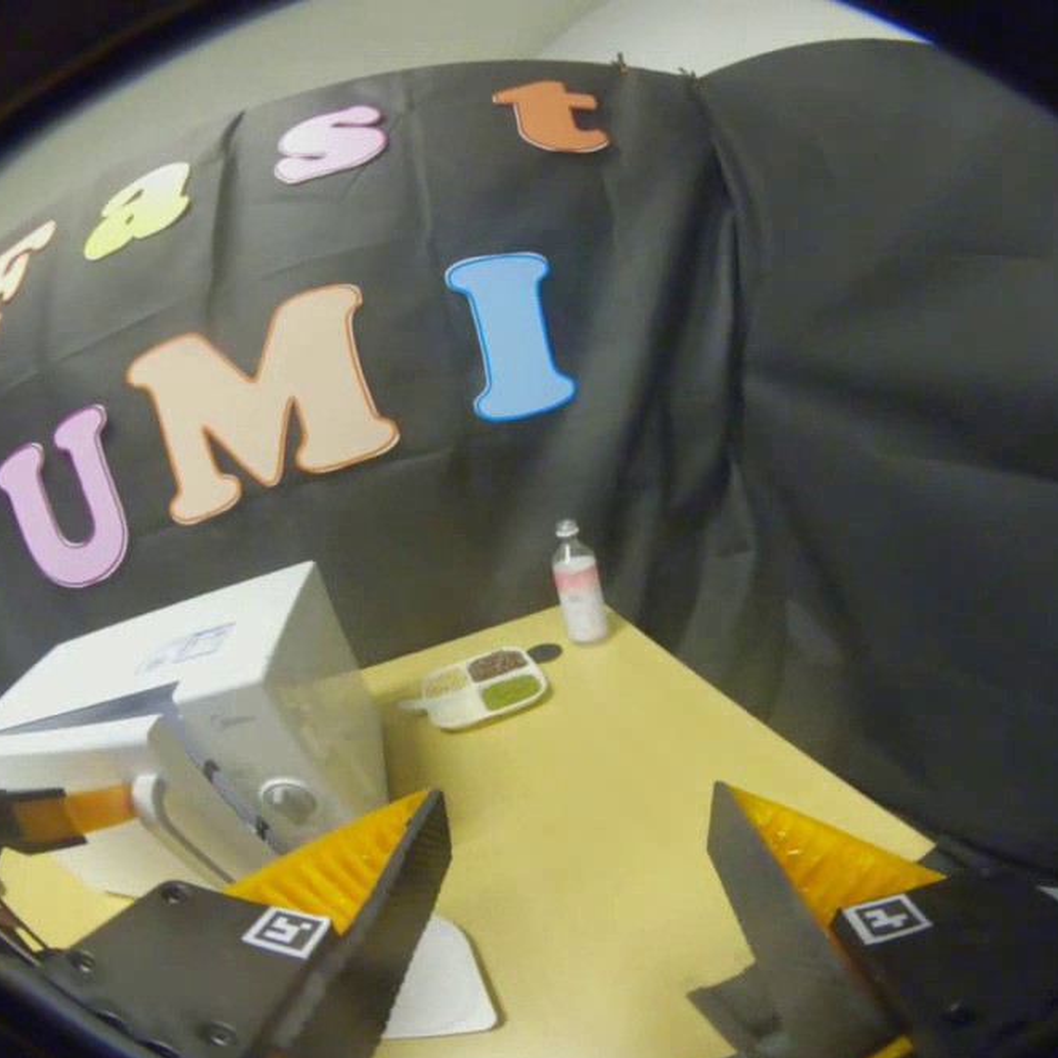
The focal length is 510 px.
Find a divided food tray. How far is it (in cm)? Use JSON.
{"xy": [487, 685], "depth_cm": 66.5}
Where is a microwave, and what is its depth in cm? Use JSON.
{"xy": [216, 685], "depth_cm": 28.9}
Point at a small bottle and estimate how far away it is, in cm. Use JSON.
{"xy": [581, 583], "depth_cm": 69.0}
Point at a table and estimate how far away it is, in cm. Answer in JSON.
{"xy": [600, 798], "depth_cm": 45.6}
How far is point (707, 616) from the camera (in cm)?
97.6
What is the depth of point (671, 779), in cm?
46.0
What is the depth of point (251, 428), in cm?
59.5
